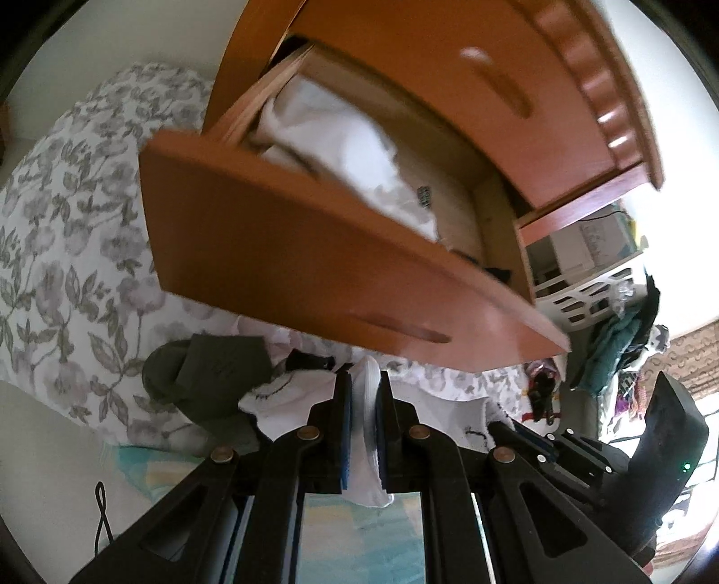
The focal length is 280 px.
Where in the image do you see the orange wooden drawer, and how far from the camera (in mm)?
(315, 270), 142 mm

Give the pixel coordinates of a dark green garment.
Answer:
(212, 372)

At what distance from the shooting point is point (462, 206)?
0.383 meters

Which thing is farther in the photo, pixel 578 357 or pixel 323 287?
pixel 578 357

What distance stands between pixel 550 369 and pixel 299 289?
2.941 feet

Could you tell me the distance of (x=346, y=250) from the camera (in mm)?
125

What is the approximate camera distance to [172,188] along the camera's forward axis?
0.281 feet

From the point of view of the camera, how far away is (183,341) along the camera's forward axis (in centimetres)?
27.3

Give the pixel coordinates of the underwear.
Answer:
(287, 400)

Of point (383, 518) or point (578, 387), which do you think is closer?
point (383, 518)

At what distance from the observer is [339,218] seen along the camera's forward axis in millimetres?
105

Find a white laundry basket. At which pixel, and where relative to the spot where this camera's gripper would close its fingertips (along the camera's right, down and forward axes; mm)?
[584,292], offset (711, -87, 522)

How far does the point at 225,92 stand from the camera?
7.42 inches

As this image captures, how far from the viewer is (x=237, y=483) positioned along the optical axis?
6.3 centimetres

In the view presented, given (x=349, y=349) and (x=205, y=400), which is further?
(x=349, y=349)

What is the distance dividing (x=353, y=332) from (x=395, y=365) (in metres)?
0.228

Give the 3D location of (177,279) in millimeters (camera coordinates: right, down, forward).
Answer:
(-122, -20, 157)

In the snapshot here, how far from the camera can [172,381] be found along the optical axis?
0.226 m

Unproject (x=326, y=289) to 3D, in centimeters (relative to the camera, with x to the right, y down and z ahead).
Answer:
(-1.9, -1.2, 16.0)

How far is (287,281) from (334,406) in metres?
0.087

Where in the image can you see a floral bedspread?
(66,224)
